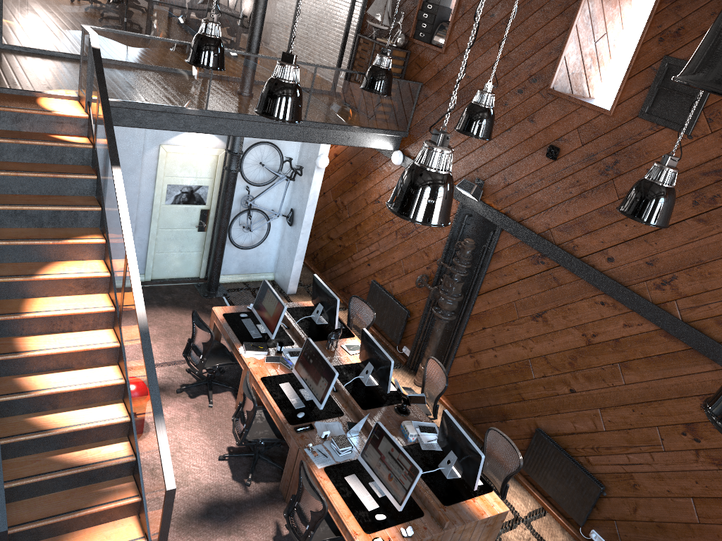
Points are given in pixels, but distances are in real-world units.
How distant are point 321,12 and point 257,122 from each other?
2.77 metres

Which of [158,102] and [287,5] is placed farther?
[287,5]

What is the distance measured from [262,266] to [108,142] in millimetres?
5286

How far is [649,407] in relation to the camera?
21.1 ft

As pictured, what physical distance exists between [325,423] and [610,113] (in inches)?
177

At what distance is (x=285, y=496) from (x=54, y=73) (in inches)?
216

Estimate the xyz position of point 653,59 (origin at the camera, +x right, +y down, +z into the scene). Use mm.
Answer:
(2920, -2110, 6247)

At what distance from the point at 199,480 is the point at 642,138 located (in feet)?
19.0

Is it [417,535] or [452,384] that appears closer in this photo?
[417,535]

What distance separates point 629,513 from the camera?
6678 mm

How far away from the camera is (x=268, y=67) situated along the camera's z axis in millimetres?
7719

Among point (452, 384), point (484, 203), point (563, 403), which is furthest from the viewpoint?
point (452, 384)

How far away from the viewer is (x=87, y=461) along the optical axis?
5.31 m

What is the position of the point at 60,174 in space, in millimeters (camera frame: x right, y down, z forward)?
(-2881, -924, 6004)

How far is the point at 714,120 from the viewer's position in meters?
5.80

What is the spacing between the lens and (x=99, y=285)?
5.94 meters

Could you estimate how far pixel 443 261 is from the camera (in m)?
8.81

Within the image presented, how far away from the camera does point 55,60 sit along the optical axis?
7881 mm

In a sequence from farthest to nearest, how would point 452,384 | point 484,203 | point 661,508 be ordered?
point 452,384
point 484,203
point 661,508

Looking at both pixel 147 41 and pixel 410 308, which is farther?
pixel 410 308

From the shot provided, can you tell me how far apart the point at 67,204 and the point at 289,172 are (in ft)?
15.3

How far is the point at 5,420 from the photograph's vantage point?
17.0ft

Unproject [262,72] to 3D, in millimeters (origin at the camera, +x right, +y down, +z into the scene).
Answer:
(-1212, -2445, 7703)
